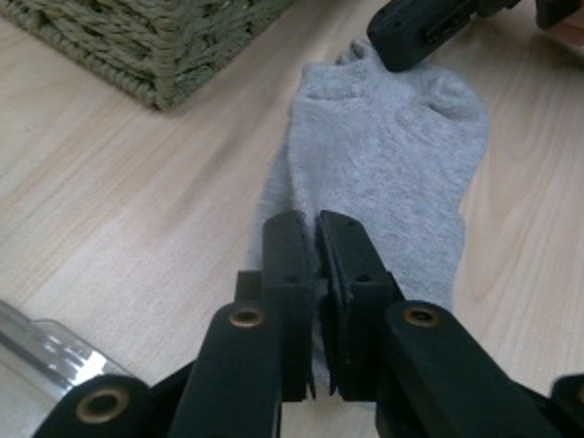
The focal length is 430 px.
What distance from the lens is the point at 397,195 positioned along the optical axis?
0.527 ft

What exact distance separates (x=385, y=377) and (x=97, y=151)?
0.392ft

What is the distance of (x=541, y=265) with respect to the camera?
0.18 m

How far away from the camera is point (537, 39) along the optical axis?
267mm

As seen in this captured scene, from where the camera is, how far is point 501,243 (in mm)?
176

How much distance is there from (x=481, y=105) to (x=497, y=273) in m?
0.08

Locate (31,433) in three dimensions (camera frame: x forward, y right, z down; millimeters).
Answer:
(100, -63, 52)

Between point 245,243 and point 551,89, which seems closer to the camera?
point 245,243

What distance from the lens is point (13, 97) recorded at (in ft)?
0.48

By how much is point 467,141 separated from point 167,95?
0.13 metres

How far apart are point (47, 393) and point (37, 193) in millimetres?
61

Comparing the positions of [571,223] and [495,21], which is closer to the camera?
[571,223]

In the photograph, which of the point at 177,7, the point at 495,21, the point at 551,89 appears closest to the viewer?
the point at 177,7

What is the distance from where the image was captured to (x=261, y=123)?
0.17 metres

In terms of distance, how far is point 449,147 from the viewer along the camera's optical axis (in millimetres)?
189

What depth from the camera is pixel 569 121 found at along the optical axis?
23.2cm

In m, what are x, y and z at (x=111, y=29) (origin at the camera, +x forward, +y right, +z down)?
(0.141, -0.061, -0.064)

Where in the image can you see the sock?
[389, 151]
